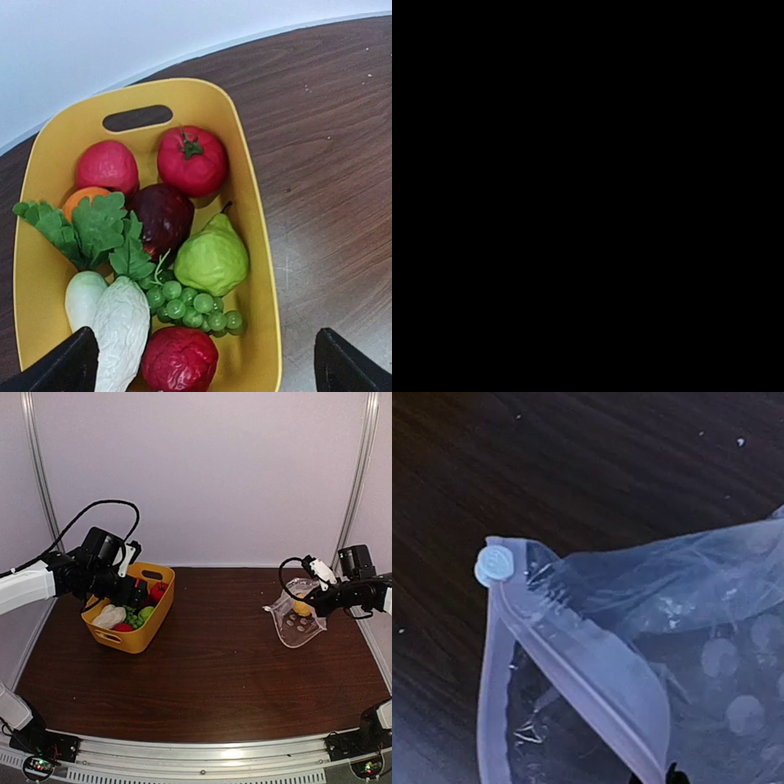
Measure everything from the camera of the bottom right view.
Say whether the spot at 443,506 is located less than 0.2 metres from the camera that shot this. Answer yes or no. no
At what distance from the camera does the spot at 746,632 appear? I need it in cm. 23.8 centimetres
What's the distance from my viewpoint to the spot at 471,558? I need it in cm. 30.7 centimetres
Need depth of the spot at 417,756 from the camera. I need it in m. 0.267 metres
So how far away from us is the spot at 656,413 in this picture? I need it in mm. 334 millimetres
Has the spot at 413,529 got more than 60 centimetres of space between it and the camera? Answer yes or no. no
